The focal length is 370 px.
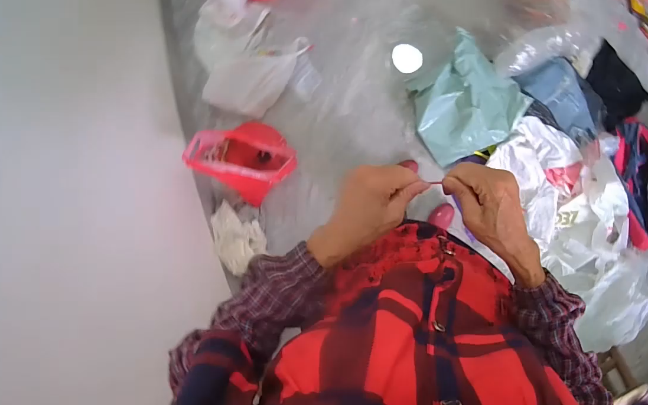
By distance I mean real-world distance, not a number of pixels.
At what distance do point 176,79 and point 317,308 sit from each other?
51.51 inches

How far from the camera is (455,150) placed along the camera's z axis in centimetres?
107.9

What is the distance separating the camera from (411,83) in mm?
1110

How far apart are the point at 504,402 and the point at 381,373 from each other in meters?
0.10

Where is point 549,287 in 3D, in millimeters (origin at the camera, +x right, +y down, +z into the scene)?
(234, 86, 320)

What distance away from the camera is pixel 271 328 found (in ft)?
1.21

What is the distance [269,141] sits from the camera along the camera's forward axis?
1171 mm

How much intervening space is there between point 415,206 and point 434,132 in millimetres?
338

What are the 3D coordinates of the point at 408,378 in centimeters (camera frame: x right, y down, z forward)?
(6.2, 13.0, 24.3)

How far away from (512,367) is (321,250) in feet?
0.72

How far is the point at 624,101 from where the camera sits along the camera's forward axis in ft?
3.22

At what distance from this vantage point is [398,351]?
25.5cm

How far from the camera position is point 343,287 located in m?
0.41

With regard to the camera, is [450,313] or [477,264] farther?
[477,264]

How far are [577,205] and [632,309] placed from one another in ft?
1.36

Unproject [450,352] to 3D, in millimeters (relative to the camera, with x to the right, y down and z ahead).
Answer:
(111, 131, 288)

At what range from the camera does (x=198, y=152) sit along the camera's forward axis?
3.429 ft

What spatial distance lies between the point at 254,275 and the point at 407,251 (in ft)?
0.59

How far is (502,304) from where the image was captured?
383 mm
